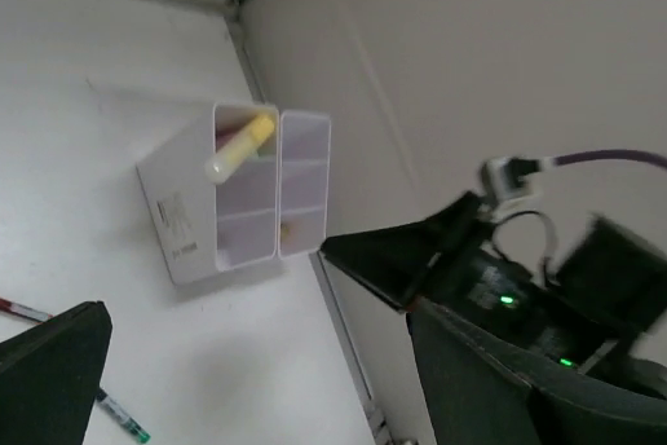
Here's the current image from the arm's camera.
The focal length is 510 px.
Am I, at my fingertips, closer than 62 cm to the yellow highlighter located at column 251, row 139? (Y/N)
Y
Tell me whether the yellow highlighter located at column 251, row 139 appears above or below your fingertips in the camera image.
above
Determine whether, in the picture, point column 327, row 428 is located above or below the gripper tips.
below
